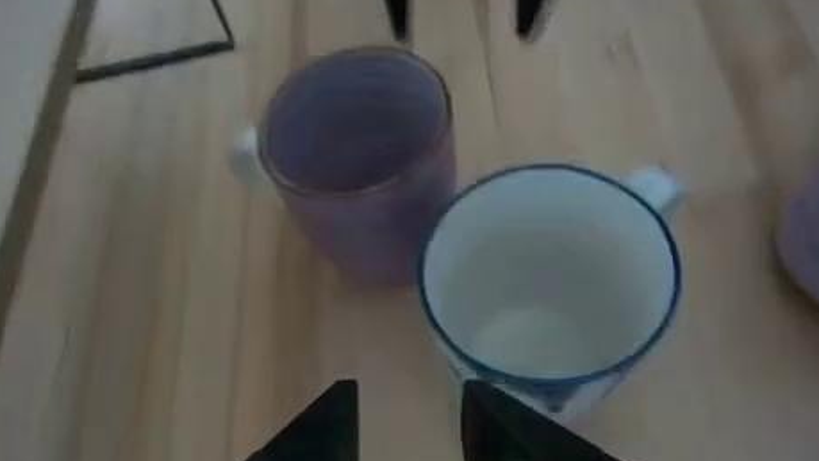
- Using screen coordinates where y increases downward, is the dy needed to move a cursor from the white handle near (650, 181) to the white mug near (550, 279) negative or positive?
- positive
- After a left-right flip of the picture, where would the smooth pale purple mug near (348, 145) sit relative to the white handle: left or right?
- right
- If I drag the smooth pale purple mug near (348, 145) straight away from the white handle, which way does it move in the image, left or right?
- left
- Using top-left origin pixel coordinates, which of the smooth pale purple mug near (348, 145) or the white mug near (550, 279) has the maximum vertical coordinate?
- the white mug
